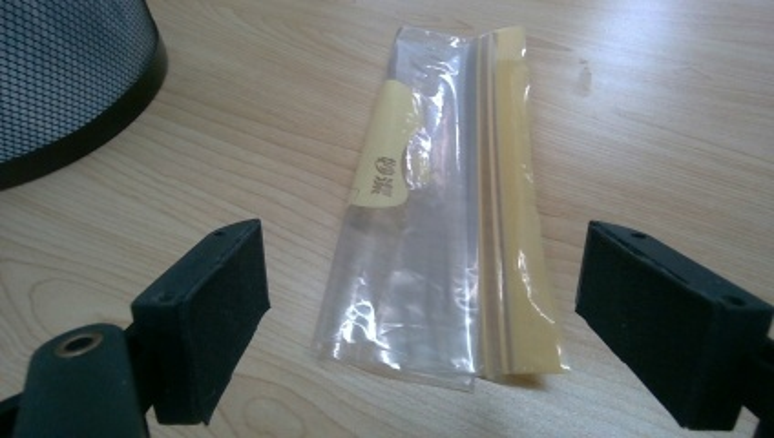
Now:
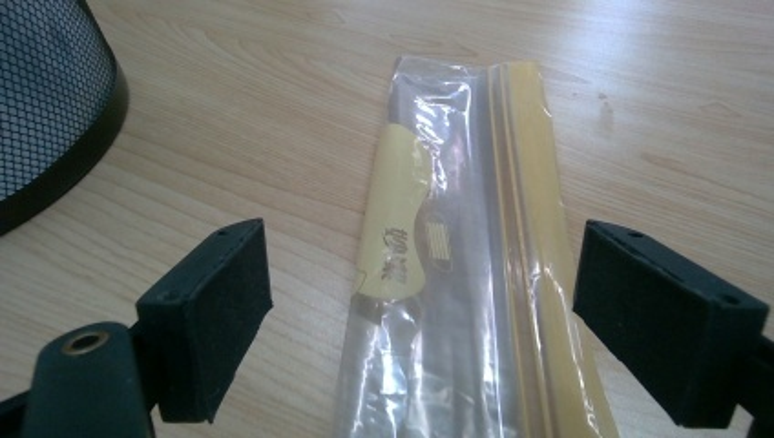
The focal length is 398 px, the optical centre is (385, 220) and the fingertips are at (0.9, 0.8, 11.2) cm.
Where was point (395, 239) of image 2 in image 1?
[385, 165]
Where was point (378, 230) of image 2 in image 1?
[371, 159]
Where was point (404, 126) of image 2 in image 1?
[399, 83]
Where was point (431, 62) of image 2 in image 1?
[428, 32]
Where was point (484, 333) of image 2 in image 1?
[456, 241]
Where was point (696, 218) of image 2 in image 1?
[655, 160]
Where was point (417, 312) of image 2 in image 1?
[400, 226]
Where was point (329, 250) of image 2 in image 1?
[331, 179]
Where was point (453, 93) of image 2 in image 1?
[445, 58]
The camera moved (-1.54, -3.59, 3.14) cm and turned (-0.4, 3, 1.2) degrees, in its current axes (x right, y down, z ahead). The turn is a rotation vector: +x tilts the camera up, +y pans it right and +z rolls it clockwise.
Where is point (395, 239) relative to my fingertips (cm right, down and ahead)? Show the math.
Same point in image 1: (385, 165)
Lens distortion: small
Corrected for the turn = (385, 165) rotated by (0.4, -3, -1.2) degrees = (363, 162)
Shift in y = 162 - 239 = -77 px
Pixels from centre = 162 - 220 = -58 px
Depth = (focal length * move down - pixels from centre * move ahead) / shift = (398 * (-3.59) - (-58) * 3.14) / (-77) = (-1428.82 - (-182.12)) / (-77) = -1246.7 / (-77) = 16.2 cm
Right of the camera = (x - centre x) * depth / focal length = (395 - 385) * 16.2 / 398 = 0.4 cm
Down from the camera = (y - centre y) * depth / focal length = (239 - 220) * 16.2 / 398 = 0.8 cm
Offset = (right, down, depth) - fingertips = (0.4, 0.8, 16.2) - (0.9, 0.8, 11.2) = (-0.5, 0.0, 5.0) cm
Between the fingers? no
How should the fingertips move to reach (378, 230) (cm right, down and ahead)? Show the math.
Same point in image 1: (371, 159)
Lens distortion: small
Corrected for the turn = (371, 159) rotated by (0.4, -3, -1.2) degrees = (349, 156)
Shift in y = 156 - 230 = -74 px
Pixels from centre = 156 - 220 = -64 px
Depth = (focal length * move down - pixels from centre * move ahead) / shift = (398 * (-3.59) - (-64) * 3.14) / (-74) = (-1428.82 - (-200.96)) / (-74) = -1227.86 / (-74) = 16.6 cm
Right of the camera = (x - centre x) * depth / focal length = (378 - 385) * 16.6 / 398 = -0.3 cm
Down from the camera = (y - centre y) * depth / focal length = (230 - 220) * 16.6 / 398 = 0.4 cm
Offset = (right, down, depth) - fingertips = (-0.3, 0.4, 16.6) - (0.9, 0.8, 11.2) = (-1.2, -0.4, 5.4) cm
Between the fingers? no
